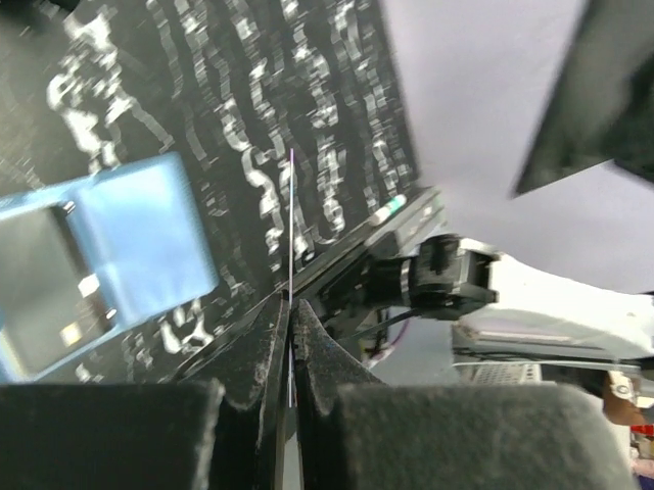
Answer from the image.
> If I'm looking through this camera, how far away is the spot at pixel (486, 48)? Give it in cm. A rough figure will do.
64 cm
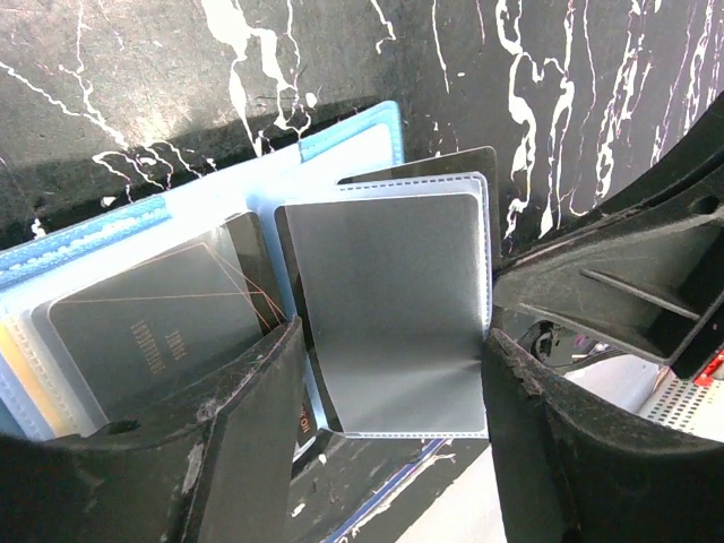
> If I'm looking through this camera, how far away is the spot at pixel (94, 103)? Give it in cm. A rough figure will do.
13 cm
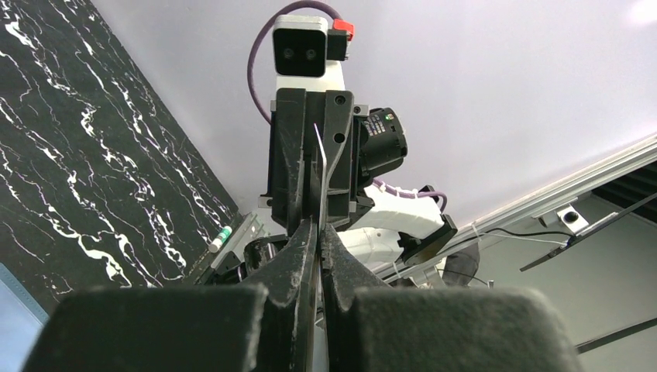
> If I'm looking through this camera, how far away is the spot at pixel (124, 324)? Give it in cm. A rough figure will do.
3 cm
